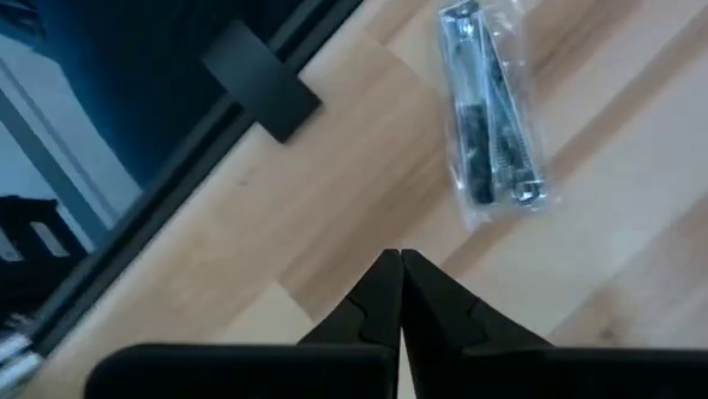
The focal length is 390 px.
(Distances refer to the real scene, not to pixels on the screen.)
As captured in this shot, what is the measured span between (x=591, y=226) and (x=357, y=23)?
0.122 metres

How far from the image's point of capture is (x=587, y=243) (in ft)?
0.451

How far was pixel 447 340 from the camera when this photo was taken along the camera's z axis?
0.063m

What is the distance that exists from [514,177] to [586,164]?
0.083ft

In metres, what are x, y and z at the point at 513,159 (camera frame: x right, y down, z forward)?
(0.060, -0.015, 0.145)

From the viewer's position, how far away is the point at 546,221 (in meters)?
0.142

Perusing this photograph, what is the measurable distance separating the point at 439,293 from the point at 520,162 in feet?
0.289

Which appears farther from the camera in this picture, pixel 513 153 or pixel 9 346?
pixel 9 346

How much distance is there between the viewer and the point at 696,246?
0.128m

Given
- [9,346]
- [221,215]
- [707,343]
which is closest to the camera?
[707,343]

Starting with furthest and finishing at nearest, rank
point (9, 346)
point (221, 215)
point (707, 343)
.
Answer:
point (9, 346), point (221, 215), point (707, 343)

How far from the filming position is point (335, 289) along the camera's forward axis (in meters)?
0.163

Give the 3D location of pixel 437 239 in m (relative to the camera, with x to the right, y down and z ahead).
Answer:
(0.033, 0.016, 0.152)

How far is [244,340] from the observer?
174 mm

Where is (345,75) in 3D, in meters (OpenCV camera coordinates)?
(-0.004, -0.052, 0.164)

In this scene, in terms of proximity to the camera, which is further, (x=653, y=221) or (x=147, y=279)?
(x=147, y=279)

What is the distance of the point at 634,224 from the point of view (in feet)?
0.439

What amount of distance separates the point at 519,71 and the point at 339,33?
0.246 ft

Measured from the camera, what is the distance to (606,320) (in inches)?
5.32

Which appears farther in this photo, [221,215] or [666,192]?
[221,215]

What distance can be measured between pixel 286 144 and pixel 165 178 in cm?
6.4

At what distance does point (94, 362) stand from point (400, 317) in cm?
19.7

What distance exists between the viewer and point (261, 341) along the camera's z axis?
171mm
